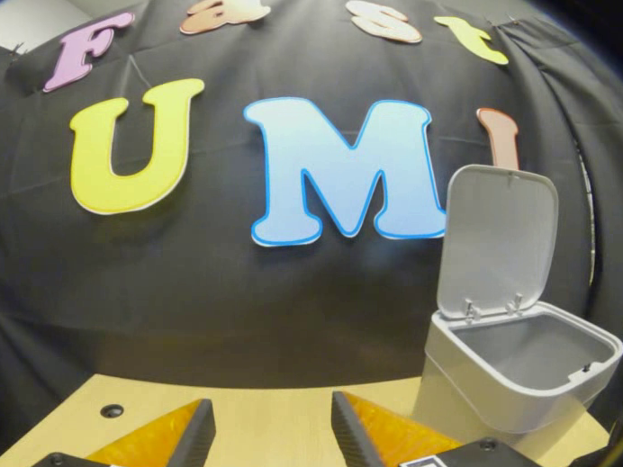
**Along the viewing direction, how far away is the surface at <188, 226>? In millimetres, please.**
556 millimetres.

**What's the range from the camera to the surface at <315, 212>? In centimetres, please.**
About 57.4 centimetres from the camera.

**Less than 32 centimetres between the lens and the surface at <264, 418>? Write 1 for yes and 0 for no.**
0

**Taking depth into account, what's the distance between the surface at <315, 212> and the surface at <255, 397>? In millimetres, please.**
They're about 525 millimetres apart.

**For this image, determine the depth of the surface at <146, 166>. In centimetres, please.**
Its depth is about 53.7 centimetres.

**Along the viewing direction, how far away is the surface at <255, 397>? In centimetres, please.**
Roughly 59.4 centimetres from the viewpoint.

